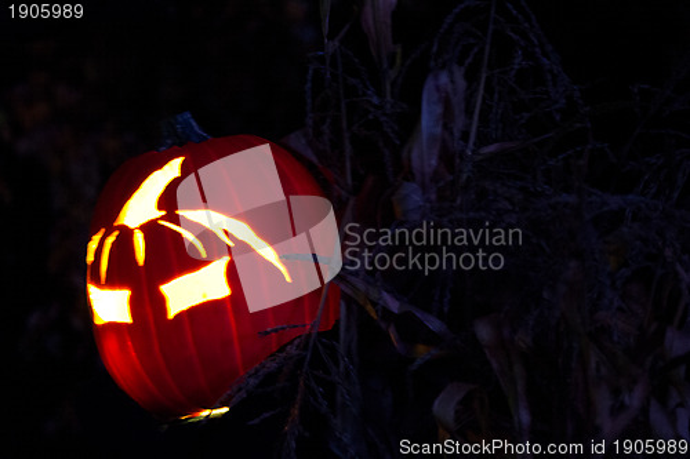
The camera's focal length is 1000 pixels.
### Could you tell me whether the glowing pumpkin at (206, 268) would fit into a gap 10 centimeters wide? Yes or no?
No.

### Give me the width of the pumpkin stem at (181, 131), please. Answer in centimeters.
Around 4 centimeters.

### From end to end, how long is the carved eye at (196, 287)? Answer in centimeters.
Around 7 centimeters.

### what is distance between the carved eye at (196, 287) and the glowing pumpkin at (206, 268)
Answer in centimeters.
Around 2 centimeters.

